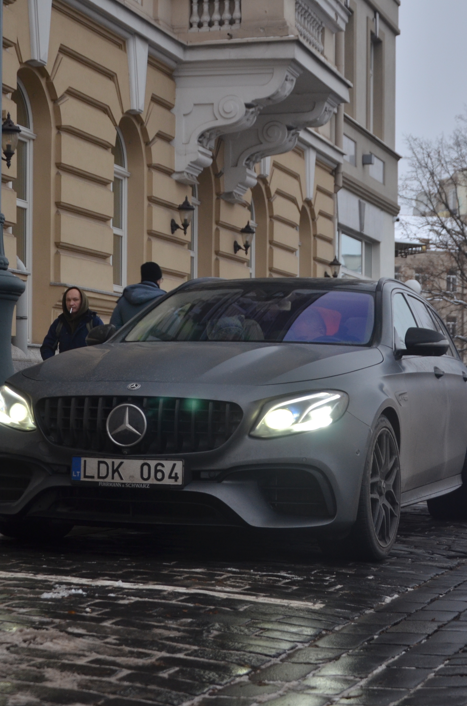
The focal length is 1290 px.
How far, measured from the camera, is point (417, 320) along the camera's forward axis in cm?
854

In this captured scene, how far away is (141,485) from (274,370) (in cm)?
85

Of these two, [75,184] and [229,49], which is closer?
[75,184]

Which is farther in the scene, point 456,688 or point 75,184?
point 75,184

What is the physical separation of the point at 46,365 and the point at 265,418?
137 cm

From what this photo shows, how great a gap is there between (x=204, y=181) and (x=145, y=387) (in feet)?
46.1

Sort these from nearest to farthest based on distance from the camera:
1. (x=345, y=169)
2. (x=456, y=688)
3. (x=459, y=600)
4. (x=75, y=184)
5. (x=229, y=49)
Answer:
1. (x=456, y=688)
2. (x=459, y=600)
3. (x=75, y=184)
4. (x=229, y=49)
5. (x=345, y=169)

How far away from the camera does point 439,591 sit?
5.78 m

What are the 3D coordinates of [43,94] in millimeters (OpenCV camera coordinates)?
(-2163, -2928, 14743)

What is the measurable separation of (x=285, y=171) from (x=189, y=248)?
4.44 meters

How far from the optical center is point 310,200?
80.8 feet

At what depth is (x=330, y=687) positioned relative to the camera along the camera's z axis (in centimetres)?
384

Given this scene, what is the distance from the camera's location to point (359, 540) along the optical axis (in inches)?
250

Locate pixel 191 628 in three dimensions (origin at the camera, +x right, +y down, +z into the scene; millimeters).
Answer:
(-151, 983, 4596)

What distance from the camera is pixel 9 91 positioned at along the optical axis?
44.0 feet

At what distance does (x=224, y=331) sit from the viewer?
718cm

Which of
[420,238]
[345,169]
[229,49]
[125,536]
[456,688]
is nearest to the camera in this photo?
[456,688]

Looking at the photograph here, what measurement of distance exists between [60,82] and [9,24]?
56.2 inches

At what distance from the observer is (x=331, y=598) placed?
5.40 meters

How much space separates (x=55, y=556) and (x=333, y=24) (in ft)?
51.6

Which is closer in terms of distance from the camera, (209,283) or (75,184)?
(209,283)

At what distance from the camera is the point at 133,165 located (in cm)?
1750

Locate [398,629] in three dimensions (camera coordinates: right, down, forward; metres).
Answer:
(0.62, 1.03, 4.81)
